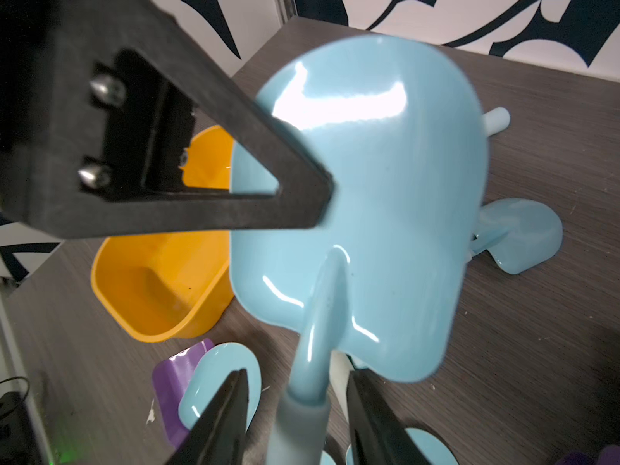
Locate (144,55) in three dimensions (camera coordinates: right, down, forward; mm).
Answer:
(-40, -40, 62)

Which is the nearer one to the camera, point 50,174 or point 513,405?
point 50,174

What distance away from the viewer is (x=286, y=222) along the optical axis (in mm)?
83

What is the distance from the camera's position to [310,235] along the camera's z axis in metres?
0.087

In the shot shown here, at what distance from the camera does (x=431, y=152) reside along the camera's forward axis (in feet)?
0.248

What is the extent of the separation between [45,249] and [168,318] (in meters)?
0.342

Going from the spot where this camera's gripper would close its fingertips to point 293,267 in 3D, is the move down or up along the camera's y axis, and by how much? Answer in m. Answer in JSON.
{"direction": "up", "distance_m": 0.040}

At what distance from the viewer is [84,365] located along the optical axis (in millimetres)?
309

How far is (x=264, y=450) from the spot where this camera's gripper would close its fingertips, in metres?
0.196

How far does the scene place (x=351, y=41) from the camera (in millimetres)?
73

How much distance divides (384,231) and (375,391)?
0.046m

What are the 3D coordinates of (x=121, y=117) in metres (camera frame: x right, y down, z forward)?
(-0.052, -0.030, 0.071)

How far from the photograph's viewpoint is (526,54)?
0.381 m

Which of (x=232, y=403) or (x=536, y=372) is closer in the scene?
(x=232, y=403)

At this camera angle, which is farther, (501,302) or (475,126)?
(501,302)

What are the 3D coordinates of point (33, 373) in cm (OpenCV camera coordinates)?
(-35.6, 16.9, 32.0)

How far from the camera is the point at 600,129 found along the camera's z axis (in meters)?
0.299

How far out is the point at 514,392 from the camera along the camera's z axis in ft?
0.707

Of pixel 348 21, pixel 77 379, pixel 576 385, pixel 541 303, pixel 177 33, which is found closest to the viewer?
pixel 177 33

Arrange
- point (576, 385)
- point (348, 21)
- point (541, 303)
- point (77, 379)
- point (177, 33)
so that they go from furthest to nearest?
1. point (348, 21)
2. point (77, 379)
3. point (541, 303)
4. point (576, 385)
5. point (177, 33)

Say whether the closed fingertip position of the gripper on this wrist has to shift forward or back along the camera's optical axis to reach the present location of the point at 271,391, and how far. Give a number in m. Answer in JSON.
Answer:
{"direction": "forward", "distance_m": 0.158}

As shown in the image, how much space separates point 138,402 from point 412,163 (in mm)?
352

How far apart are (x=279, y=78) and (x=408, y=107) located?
0.127ft

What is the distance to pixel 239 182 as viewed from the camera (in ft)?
0.279

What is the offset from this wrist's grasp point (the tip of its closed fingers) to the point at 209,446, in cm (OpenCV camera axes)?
(-2.0, -0.7, -3.8)

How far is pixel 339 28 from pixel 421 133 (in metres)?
0.544

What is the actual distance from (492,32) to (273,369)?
517 millimetres
